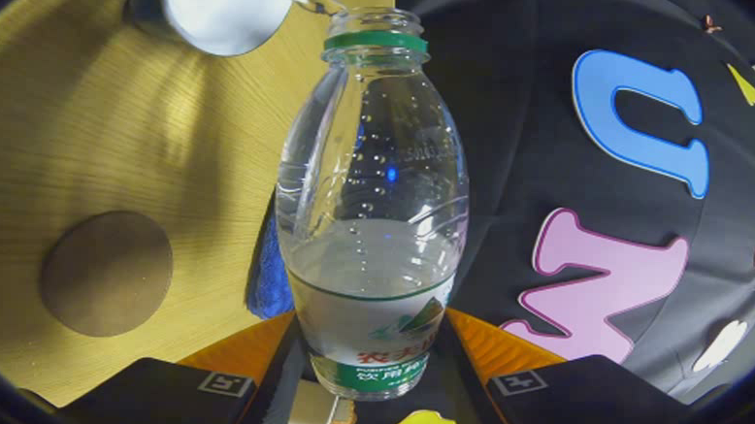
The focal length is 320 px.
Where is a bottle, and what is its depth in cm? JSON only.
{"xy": [370, 210], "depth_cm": 8.9}
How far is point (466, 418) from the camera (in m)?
0.08
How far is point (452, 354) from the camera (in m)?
0.11
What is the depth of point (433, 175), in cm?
8.8
